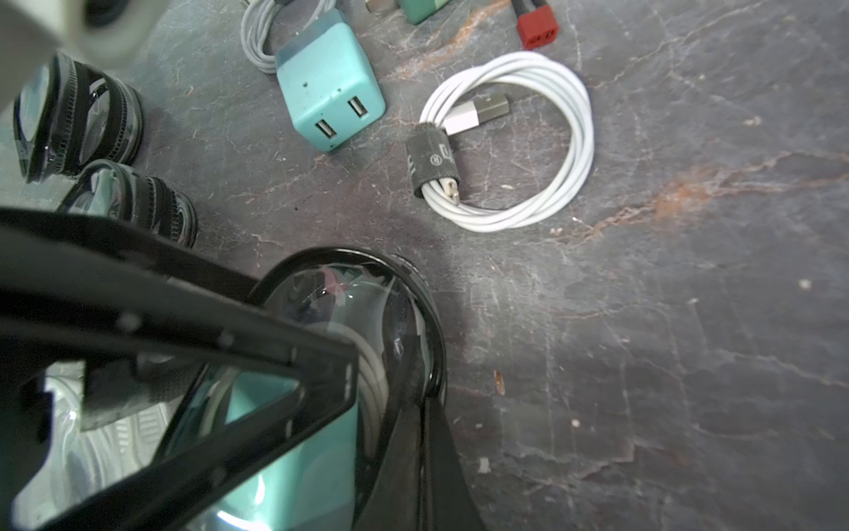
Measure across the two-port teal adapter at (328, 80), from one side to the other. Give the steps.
Physical size ≈ 4.1 cm
Edges: (286, 105), (367, 59)
Size in the image = √((367 − 286)² + (105 − 59)²) = 93 px
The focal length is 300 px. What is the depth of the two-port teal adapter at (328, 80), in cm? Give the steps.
Distance from the camera = focal length × physical size ÷ size in the image = 300 × 4.1 ÷ 93 = 13.2 cm
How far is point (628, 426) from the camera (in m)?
0.09
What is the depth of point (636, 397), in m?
0.09
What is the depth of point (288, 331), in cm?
6.8
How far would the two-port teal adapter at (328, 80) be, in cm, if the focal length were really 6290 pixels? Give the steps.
Distance from the camera = focal length × physical size ÷ size in the image = 6290 × 4.1 ÷ 93 = 277.3 cm
